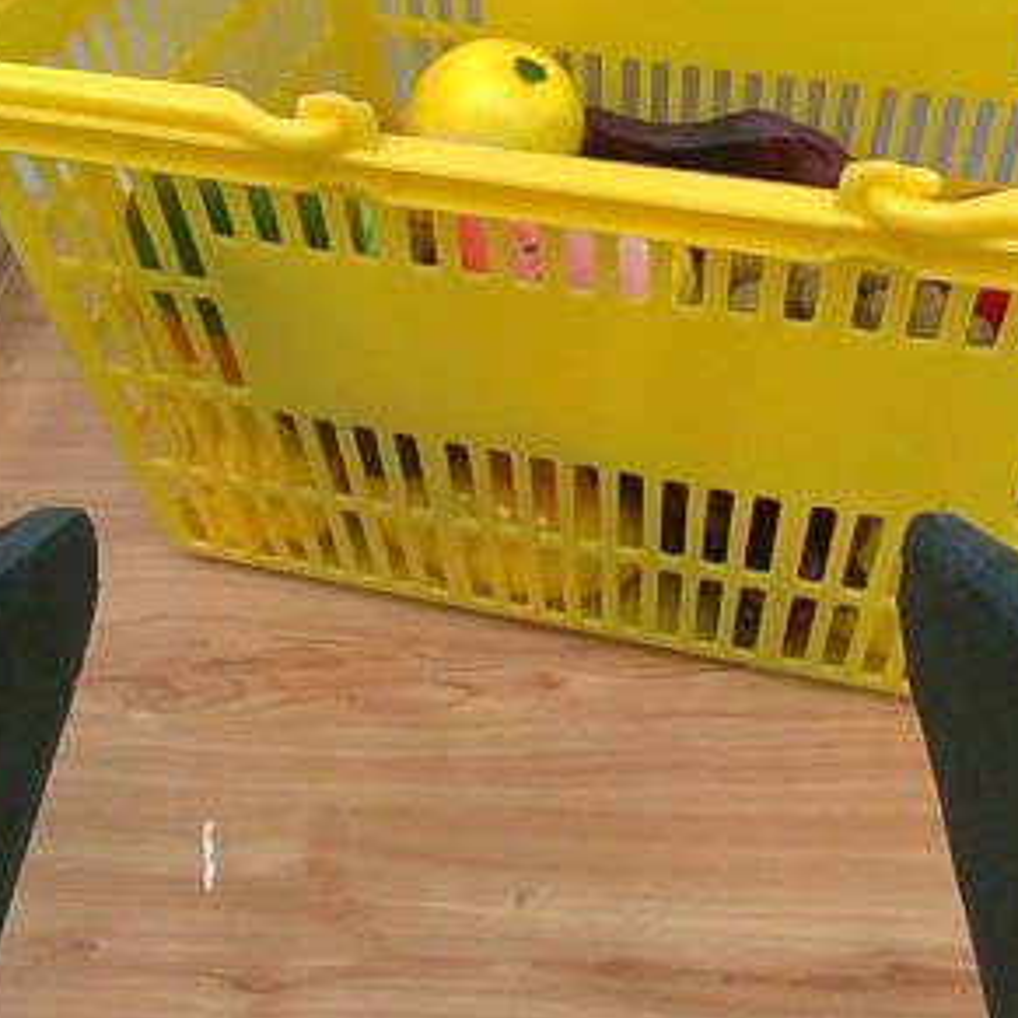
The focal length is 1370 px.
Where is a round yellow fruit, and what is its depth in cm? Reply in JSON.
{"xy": [495, 89], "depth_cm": 59.6}
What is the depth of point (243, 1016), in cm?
42.3
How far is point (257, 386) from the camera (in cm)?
46.5
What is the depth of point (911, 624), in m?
0.148
